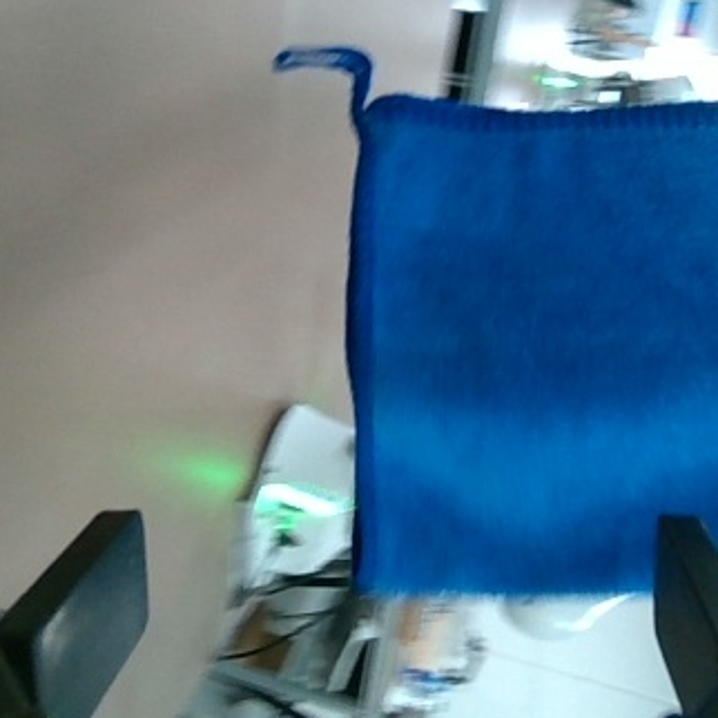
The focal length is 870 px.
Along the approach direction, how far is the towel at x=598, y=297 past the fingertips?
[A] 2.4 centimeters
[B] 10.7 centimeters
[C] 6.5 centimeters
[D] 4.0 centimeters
[C]
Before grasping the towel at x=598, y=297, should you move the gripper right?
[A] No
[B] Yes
[B]
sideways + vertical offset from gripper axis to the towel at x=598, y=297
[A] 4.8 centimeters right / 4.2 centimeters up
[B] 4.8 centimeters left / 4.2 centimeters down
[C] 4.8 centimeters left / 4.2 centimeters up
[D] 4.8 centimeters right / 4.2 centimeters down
[A]
